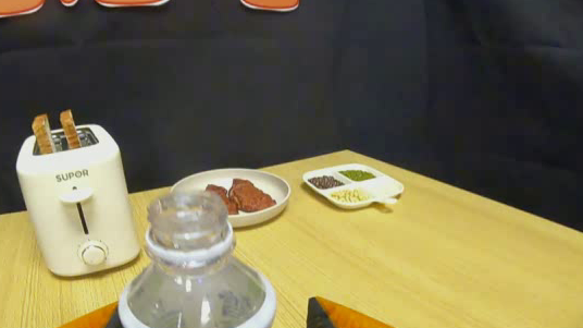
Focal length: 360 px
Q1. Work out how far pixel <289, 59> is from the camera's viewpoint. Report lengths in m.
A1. ~0.785 metres

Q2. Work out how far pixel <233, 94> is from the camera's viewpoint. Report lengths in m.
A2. ~0.718 metres

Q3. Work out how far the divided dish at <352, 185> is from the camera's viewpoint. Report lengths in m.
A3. ~0.609 metres

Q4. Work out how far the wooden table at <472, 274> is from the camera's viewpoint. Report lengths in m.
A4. ~0.395 metres

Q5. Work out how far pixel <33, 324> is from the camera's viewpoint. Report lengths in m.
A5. ~0.243 metres

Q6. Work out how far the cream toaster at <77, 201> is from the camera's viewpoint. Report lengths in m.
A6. ~0.299 metres

